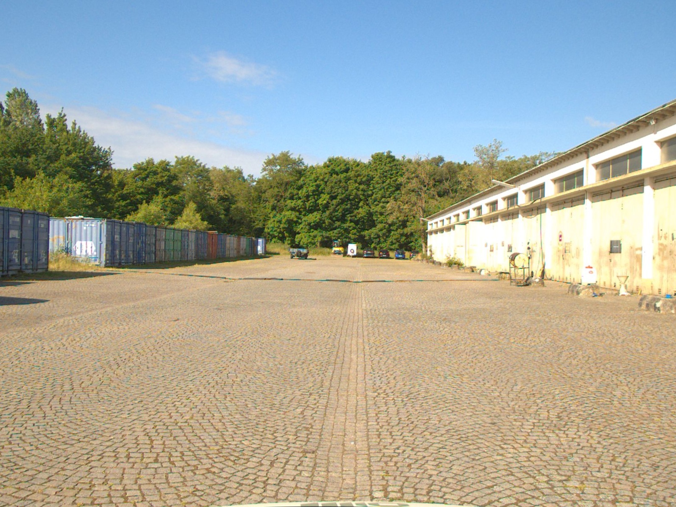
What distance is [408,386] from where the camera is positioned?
771 centimetres

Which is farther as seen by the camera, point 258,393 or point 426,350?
point 426,350

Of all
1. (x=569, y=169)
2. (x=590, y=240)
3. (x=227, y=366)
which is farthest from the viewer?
(x=569, y=169)

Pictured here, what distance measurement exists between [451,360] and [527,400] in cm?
255

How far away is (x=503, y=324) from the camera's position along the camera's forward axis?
13866 mm

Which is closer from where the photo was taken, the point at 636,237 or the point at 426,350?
the point at 426,350

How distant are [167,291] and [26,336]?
39.6ft

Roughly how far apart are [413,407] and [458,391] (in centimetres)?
82

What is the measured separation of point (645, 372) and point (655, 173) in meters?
15.5

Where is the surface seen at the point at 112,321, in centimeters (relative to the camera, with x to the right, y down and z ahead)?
(-435, 126, 1305)

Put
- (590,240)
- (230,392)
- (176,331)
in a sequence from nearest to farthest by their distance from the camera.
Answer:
(230,392), (176,331), (590,240)

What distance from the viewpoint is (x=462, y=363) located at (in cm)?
914

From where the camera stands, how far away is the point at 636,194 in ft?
79.0

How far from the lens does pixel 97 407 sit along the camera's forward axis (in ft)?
20.0

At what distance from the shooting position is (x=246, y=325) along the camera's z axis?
12566 millimetres

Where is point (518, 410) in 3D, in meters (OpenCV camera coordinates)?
(1.70, 1.41, 6.48)

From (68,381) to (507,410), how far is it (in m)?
4.51

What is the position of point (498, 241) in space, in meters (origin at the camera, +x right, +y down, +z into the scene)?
(10.91, -0.82, 46.66)

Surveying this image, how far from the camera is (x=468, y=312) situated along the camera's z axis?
1678 cm

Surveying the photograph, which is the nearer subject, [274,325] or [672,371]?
[672,371]

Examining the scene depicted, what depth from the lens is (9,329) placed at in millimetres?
11858

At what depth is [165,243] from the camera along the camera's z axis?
4934 centimetres

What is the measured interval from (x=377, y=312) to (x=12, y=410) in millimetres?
11429
